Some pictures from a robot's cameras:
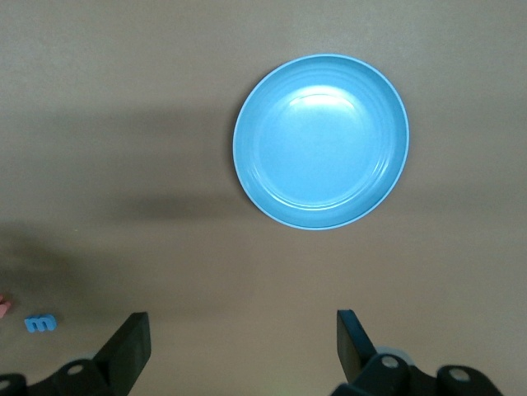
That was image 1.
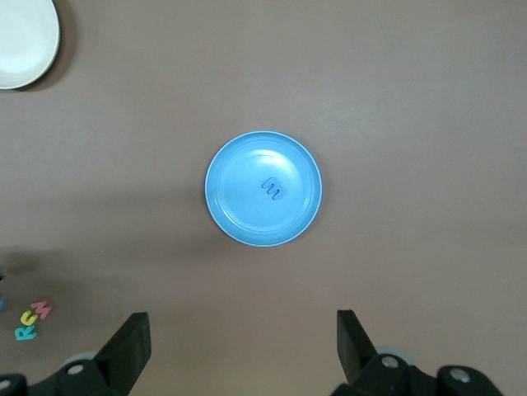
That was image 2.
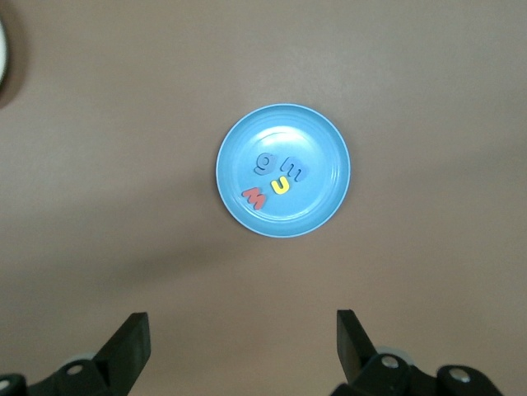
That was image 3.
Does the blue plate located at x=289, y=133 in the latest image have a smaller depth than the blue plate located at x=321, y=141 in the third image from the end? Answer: No
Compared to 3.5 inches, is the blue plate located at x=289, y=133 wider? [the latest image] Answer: Yes
